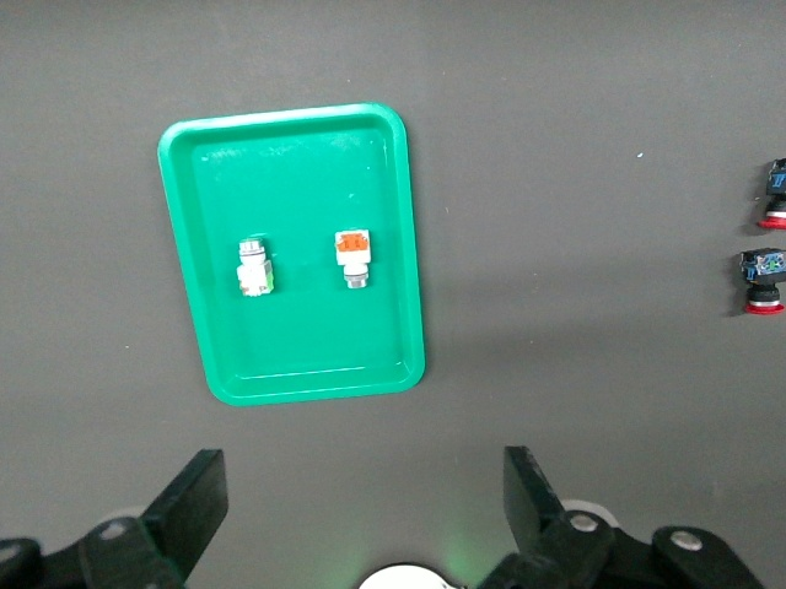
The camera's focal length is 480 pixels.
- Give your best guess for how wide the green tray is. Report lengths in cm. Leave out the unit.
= 26.2
